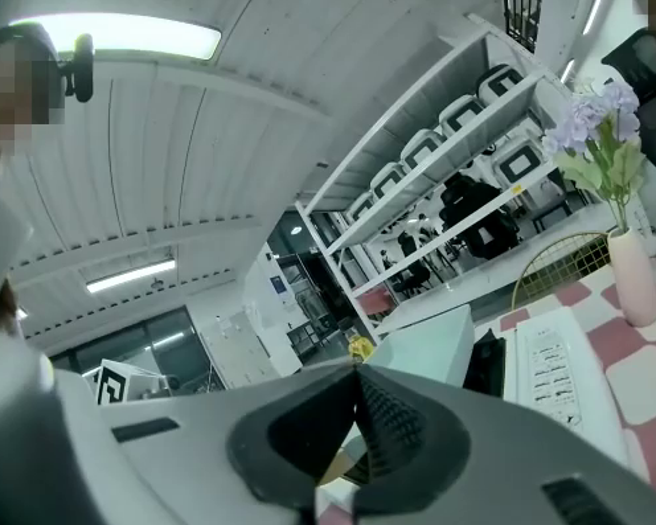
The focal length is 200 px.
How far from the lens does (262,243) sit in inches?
140.06

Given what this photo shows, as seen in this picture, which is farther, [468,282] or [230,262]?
[230,262]

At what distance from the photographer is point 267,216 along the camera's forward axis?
121.92 inches

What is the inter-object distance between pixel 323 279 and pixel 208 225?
3592 mm

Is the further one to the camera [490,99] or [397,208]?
[397,208]

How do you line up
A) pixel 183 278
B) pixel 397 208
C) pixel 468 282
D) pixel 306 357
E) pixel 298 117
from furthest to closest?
1. pixel 306 357
2. pixel 183 278
3. pixel 298 117
4. pixel 397 208
5. pixel 468 282

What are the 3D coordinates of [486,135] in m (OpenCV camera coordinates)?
(0.975, -0.842, 0.930)

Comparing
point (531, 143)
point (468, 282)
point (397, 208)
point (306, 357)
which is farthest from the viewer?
point (306, 357)

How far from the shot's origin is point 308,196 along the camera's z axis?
20.161 ft

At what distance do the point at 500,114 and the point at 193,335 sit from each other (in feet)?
17.48

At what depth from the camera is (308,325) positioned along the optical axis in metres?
4.62

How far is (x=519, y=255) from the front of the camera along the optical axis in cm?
93.7

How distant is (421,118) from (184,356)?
16.807 ft

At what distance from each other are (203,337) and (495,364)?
449.8 cm

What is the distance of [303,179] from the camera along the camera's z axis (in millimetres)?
2536

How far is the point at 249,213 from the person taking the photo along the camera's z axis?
301.7 centimetres

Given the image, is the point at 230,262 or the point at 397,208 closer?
the point at 397,208

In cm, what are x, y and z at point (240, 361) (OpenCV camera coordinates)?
(-172.7, 186.0, 353.9)

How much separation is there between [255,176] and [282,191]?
1.409 ft

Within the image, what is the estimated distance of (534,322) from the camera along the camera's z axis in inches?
6.63

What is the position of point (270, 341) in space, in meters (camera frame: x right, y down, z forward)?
(-1.216, 1.616, 3.982)

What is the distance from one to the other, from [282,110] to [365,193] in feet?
4.05

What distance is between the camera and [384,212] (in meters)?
1.47
